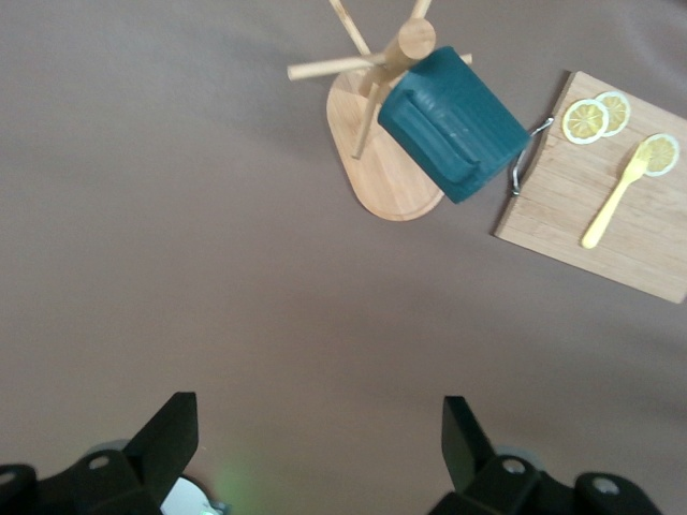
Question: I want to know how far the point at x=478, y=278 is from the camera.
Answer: 632 mm

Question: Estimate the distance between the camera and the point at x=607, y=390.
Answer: 708 mm

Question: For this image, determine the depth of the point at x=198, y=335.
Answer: 628 mm

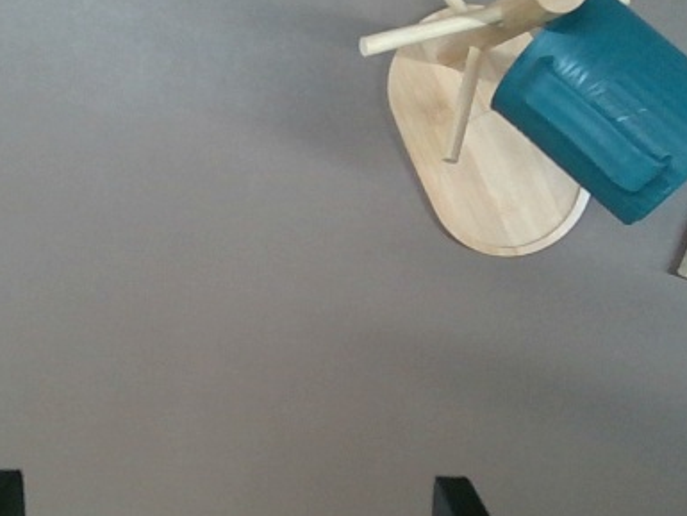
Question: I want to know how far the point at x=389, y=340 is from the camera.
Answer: 640 mm

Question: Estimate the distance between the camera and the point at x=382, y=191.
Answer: 615 mm

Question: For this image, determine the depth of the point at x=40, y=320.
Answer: 630 mm

